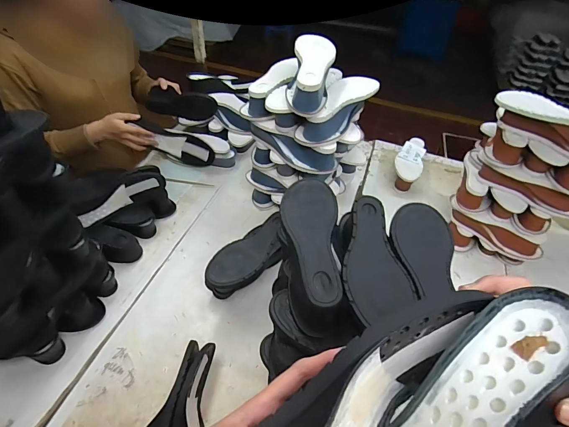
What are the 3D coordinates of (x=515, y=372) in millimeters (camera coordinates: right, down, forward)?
(145, 100, 210)

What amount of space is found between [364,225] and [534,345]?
32.6 centimetres

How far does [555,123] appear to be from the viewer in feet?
2.366

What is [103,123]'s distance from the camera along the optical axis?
877 mm

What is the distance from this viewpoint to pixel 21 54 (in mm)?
797

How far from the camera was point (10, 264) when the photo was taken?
1.711 feet

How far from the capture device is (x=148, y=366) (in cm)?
68.2

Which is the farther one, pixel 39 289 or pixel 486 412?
pixel 39 289

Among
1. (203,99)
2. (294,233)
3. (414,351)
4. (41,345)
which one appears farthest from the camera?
(203,99)

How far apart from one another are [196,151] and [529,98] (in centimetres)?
82.9

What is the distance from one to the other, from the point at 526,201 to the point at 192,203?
88.7 cm

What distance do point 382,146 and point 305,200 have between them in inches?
33.61

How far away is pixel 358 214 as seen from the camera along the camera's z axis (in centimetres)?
54.6

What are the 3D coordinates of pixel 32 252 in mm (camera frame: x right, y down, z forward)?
(-428, 66, 568)

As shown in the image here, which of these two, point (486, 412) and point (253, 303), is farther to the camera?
point (253, 303)

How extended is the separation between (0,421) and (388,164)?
119.2cm

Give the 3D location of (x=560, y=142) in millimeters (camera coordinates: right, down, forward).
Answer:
(602, -155, 731)

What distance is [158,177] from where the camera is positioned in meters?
0.859

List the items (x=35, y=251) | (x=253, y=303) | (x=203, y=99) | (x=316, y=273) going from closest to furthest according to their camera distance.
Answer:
(x=316, y=273)
(x=35, y=251)
(x=253, y=303)
(x=203, y=99)

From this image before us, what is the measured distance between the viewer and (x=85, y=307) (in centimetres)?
70.9

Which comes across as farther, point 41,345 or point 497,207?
point 497,207

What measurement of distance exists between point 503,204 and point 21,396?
3.716ft

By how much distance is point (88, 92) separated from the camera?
92.0 centimetres
